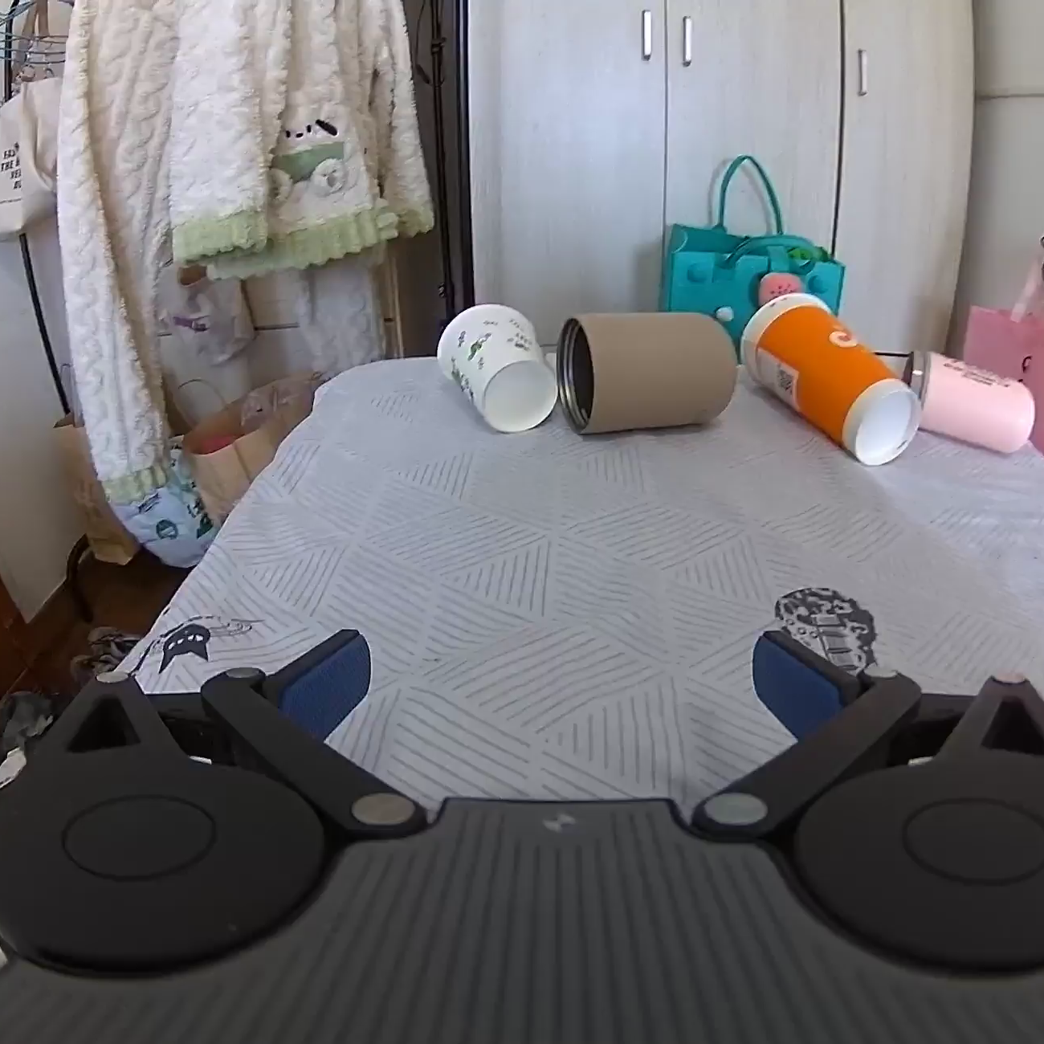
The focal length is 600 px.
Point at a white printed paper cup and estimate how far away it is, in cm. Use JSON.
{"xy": [487, 349], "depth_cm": 37.1}
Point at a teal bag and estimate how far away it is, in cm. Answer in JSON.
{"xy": [715, 270], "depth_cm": 83.5}
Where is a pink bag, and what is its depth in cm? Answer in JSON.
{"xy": [1040, 353], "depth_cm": 73.8}
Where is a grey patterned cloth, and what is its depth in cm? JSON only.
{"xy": [563, 603], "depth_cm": 24.8}
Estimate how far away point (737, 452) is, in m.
0.366
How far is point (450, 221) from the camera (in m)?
1.110
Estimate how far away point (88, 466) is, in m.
0.937
